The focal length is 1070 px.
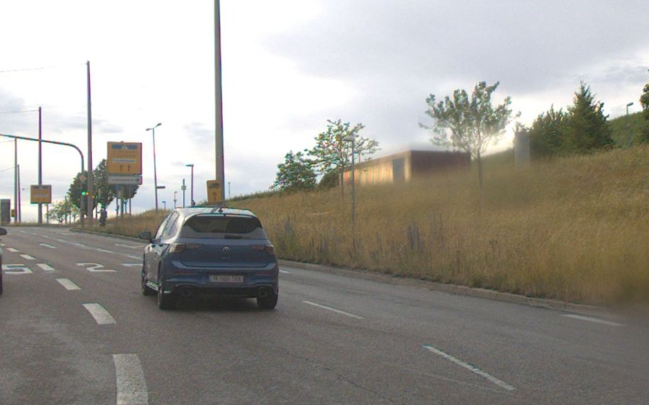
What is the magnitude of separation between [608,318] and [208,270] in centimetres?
584

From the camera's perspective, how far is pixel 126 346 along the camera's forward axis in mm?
11659

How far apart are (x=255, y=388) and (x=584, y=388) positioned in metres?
2.73

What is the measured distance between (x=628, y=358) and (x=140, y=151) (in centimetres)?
5416

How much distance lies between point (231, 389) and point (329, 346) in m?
2.71

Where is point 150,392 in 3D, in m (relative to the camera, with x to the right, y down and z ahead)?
(-1.43, 1.48, 8.88)

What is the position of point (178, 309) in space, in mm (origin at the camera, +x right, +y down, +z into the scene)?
(-2049, 1433, 15162)

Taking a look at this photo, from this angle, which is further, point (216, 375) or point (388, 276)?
point (388, 276)

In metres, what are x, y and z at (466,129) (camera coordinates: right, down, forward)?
(5.83, -2.88, 43.96)

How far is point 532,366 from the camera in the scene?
10.2m

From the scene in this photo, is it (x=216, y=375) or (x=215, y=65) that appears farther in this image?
(x=215, y=65)

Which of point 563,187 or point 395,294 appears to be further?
point 563,187

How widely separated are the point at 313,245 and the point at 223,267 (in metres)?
15.4

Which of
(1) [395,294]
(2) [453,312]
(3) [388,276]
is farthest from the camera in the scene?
(3) [388,276]

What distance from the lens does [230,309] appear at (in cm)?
1549

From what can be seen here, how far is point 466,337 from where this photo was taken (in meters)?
12.4

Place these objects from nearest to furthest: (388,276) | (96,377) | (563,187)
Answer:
(96,377), (388,276), (563,187)

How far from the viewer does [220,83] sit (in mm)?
45276

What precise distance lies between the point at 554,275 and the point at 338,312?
16.2 ft

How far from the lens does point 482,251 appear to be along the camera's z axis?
2238 centimetres

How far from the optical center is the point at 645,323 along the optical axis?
14838mm

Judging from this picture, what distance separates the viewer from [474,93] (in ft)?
143

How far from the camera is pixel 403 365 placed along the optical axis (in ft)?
33.4
